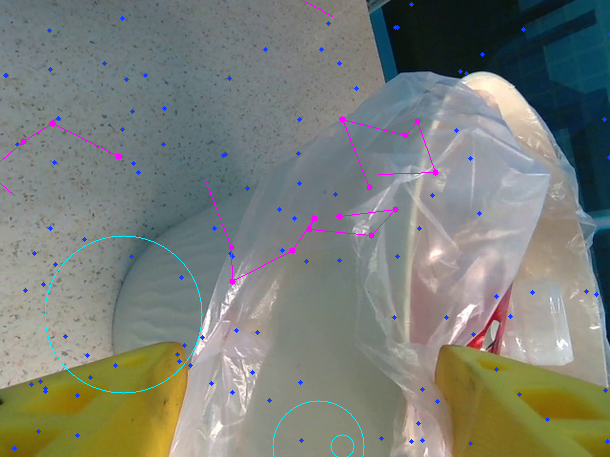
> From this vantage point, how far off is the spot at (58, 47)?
32 cm
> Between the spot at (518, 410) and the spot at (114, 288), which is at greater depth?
the spot at (114, 288)
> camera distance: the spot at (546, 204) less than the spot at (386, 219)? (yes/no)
no
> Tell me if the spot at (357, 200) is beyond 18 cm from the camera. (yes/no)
no
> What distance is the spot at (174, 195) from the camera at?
37 cm
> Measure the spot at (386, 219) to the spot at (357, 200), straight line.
1 cm
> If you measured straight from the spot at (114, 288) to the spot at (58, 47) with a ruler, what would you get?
22 cm
